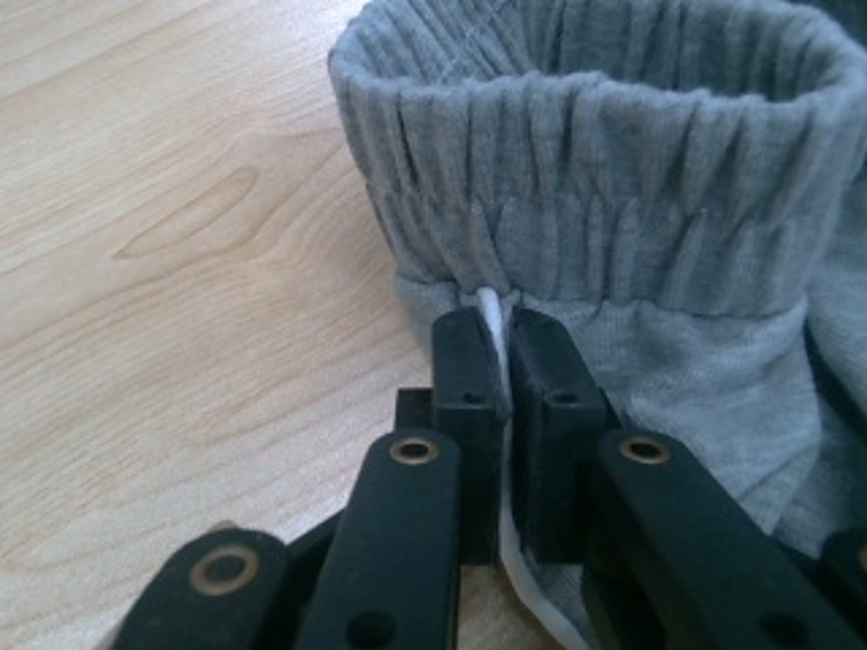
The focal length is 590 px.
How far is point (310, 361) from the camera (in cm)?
11.7
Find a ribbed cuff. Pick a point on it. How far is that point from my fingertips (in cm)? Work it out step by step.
Where the fingertips would meet: at (482, 363), depth ≈ 11.4 cm
Ribbed cuff: at (608, 147), depth ≈ 9.5 cm
Ahead = object depth - fingertip depth = 9.5 - 11.4 = -1.9 cm
Right of the fingertips ≈ 1.9 cm
Down from the fingertips ≈ -3.6 cm
Total distance = √(ahead² + right² + down²) = √((-1.9)² + 1.9² + (-3.6)²) = 4.5 cm
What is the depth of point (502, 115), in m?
0.09
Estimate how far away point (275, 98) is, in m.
0.15
